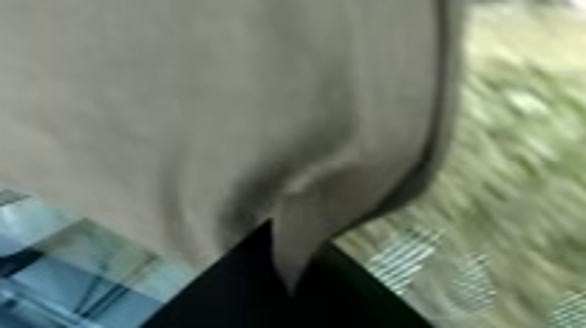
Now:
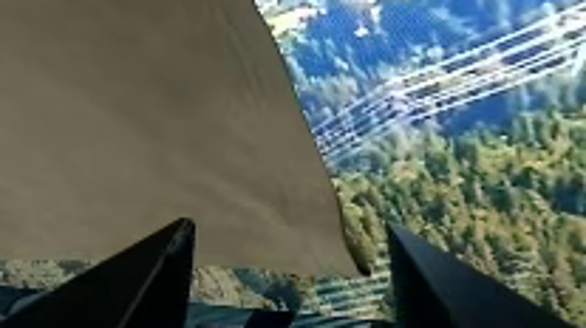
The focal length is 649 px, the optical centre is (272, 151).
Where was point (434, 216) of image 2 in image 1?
out of view
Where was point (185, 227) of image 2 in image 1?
on the gripper
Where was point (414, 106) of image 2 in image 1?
out of view
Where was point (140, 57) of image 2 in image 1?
out of view
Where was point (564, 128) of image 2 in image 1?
out of view
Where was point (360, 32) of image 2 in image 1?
out of view
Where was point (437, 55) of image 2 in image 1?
out of view
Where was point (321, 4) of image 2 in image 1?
out of view
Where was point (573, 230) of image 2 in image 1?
out of view
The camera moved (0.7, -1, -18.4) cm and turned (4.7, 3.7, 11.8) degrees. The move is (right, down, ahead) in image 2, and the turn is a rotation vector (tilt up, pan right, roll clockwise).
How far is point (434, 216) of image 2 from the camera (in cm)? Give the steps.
Match in image 1: out of view, so can't triangulate
Depth ≈ 30.6 cm
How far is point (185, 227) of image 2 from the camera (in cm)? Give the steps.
Match in image 1: it moves with the camera, so can't triangulate
Depth ≈ 15.4 cm
